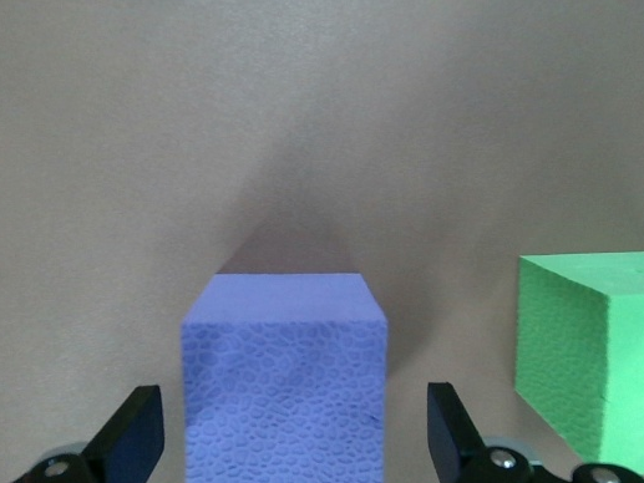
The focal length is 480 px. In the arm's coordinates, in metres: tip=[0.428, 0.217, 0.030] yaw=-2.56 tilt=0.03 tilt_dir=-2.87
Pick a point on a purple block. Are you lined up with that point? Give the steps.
Purple block: pixel (283, 349)
Where the gripper would land: (294, 395)
Offset right in the picture ≈ -0.002 m
Offset up in the picture ≈ 0.025 m
Picture right, in the arm's axes = (cos(yaw), sin(yaw)) = (cos(-2.56), sin(-2.56)) = (-0.836, -0.549)
Picture up, in the arm's axes = (-sin(yaw), cos(yaw)) = (0.549, -0.836)
Move = offset right × picture right + offset up × picture up = -0.002 × (-0.836, -0.549) + 0.025 × (0.549, -0.836) = (0.015, -0.020) m
New position = tip + move = (0.428, 0.217) + (0.015, -0.020) = (0.443, 0.197) m
Length of the move = √(0.015² + (-0.020)²) = 0.025 m
Lined up (within 0.02 m)? 0.025 ≥ 0.02, so no
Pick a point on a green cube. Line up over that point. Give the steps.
Green cube: pixel (620, 329)
Where the gripper would land: (294, 395)
Offset right in the picture ≈ 0.101 m
Offset up in the picture ≈ 0.027 m
Picture right, in the arm's axes = (cos(yaw), sin(yaw)) = (cos(-2.56), sin(-2.56)) = (-0.836, -0.549)
Picture up, in the arm's axes = (-sin(yaw), cos(yaw)) = (0.549, -0.836)
Move = offset right × picture right + offset up × picture up = 0.101 × (-0.836, -0.549) + 0.027 × (0.549, -0.836) = (-0.070, -0.078) m
New position = tip + move = (0.428, 0.217) + (-0.070, -0.078) = (0.358, 0.139) m
Length of the move = √((-0.070)² + (-0.078)²) = 0.105 m
Lined up already (within 0.02 m)? 0.105 ≥ 0.02, so no
